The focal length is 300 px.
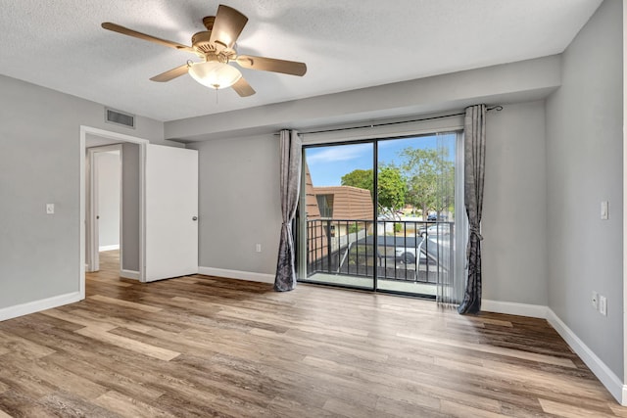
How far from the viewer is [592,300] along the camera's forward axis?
201 cm

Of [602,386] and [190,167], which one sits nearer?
[602,386]

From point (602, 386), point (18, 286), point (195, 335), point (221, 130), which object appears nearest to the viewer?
point (602, 386)

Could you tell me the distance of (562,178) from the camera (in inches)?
97.3

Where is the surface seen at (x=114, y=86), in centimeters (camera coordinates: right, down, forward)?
(-213, -131, 317)

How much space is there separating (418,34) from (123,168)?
453 cm

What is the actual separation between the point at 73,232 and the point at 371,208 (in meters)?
3.57

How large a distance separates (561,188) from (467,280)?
46.5 inches

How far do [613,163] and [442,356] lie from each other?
5.36 feet

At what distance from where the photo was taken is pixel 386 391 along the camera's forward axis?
1.77 metres

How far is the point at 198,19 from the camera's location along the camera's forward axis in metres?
2.01

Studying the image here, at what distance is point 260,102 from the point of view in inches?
144

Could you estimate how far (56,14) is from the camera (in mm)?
1963

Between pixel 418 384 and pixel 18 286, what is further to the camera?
pixel 18 286

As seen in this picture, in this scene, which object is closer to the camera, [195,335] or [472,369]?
[472,369]

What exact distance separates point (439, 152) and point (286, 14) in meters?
2.12

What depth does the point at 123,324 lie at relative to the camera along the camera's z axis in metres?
2.75

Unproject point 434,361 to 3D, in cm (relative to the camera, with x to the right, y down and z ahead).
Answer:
(86, 108, 210)

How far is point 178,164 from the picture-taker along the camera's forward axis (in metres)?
4.54

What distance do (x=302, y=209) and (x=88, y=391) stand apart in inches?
114

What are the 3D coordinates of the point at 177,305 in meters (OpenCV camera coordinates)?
(-1.49, 1.07, 3.26)

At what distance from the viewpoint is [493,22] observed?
207cm

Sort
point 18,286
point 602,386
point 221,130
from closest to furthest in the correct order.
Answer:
point 602,386 < point 18,286 < point 221,130
